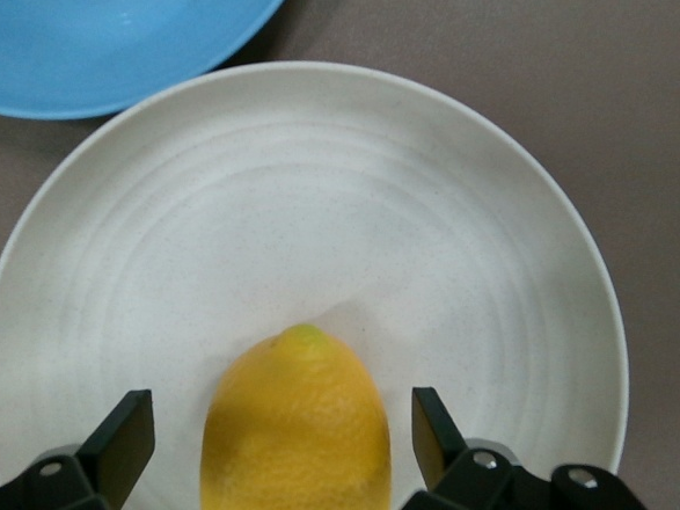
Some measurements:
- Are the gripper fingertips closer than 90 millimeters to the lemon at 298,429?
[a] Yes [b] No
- [a]
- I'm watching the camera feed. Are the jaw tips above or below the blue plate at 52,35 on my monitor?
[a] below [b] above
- [a]
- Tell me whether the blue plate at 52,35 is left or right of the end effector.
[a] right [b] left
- [b]
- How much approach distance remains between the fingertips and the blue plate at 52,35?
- 23 millimeters
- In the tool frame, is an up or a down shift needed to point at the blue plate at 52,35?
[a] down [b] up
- [b]
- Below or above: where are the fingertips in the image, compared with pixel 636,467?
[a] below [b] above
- [b]
